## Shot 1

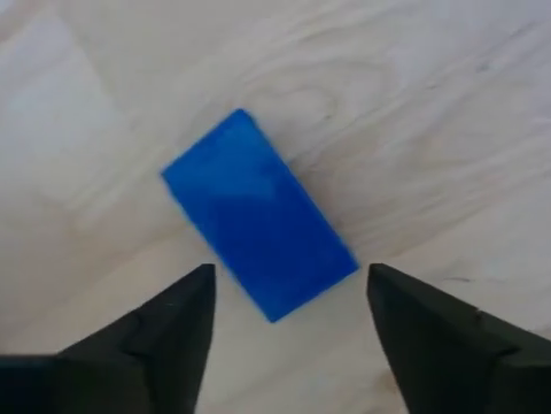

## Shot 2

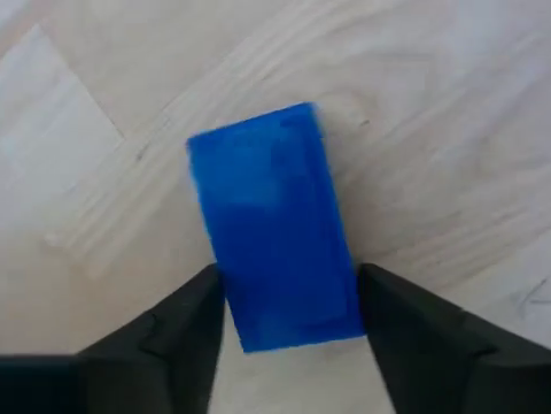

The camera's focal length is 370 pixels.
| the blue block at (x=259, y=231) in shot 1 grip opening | 3 centimeters |
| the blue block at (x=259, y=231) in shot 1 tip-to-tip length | 6 centimeters |
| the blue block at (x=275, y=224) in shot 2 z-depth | 9 centimeters |
